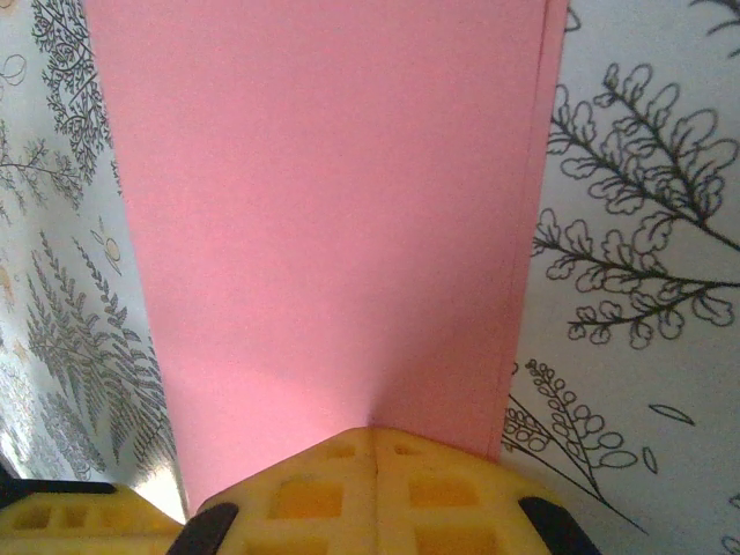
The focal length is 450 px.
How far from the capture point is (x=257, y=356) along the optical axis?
10.8cm

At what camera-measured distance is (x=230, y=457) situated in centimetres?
13.1

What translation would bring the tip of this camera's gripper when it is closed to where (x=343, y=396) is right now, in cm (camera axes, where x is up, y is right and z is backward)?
(1.1, -0.7, 0.0)

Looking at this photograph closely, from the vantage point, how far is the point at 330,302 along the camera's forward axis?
8.8 cm

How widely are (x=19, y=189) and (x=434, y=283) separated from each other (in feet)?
0.579

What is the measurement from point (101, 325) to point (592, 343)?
162mm

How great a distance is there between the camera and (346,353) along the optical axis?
9.0 centimetres

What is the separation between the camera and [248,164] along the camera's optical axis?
0.090m

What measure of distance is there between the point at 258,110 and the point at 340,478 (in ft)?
0.217

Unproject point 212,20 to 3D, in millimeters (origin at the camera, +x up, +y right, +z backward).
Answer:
(48, -30, -84)

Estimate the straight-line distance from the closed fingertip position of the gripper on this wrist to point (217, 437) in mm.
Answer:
62

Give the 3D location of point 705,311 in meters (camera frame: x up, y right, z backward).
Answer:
(-0.004, 0.039, -0.052)

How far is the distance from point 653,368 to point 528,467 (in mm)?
27

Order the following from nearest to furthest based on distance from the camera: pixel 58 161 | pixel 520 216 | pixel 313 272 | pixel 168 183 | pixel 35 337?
pixel 520 216
pixel 313 272
pixel 168 183
pixel 58 161
pixel 35 337

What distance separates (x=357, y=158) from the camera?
2.92 inches

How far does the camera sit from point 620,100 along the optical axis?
5.1 cm

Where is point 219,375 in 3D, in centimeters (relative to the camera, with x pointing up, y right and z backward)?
(-2.6, -4.1, -12.1)

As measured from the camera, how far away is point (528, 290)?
0.064m

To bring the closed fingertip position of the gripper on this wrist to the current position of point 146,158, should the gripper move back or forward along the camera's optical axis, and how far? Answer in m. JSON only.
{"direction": "forward", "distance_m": 0.018}

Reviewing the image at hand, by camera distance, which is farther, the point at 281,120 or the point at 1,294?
the point at 1,294

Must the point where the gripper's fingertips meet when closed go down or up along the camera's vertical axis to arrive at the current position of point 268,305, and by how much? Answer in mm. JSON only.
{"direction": "up", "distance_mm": 29}

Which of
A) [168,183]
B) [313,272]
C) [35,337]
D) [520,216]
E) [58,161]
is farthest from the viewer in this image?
[35,337]

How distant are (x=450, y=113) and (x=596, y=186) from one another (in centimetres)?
2.2

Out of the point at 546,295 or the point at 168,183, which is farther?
the point at 168,183

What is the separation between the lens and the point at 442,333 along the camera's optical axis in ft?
0.245

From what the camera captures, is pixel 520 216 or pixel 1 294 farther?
pixel 1 294

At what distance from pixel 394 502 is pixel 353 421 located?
3.3 cm
